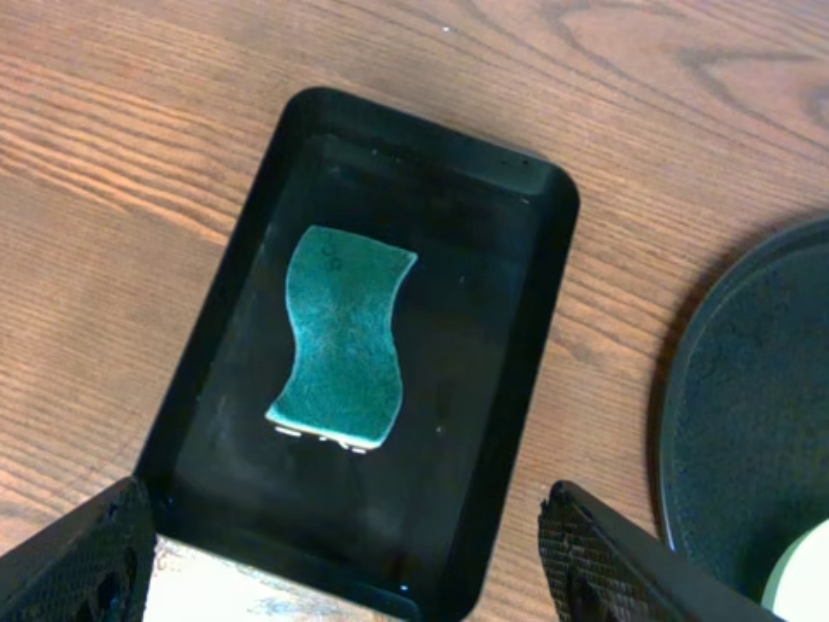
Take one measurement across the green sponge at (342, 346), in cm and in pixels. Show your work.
True size ≈ 11.6 cm
Opposite edges: (328, 440), (359, 235)
Size in pixels = sqrt((359 - 328)^2 + (440 - 235)^2) = 207 px
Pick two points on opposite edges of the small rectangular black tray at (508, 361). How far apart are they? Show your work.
True size ≈ 27.7 cm
Opposite edges: (292, 577), (445, 129)
Size in pixels = sqrt((445 - 292)^2 + (577 - 129)^2) = 473 px
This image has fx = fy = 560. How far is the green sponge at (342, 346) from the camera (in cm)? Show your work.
Depth = focal length * true size / size in pixels = 560 * 11.6 / 207 = 31.4 cm
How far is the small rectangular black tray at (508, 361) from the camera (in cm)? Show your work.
Depth = focal length * true size / size in pixels = 560 * 27.7 / 473 = 32.8 cm
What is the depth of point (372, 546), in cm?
31.5
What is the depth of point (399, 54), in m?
0.393
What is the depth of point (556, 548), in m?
0.091
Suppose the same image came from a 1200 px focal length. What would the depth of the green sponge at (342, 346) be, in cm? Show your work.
Depth = focal length * true size / size in pixels = 1200 * 11.6 / 207 = 67.2 cm
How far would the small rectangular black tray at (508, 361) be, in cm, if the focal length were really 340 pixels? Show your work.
Depth = focal length * true size / size in pixels = 340 * 27.7 / 473 = 19.9 cm
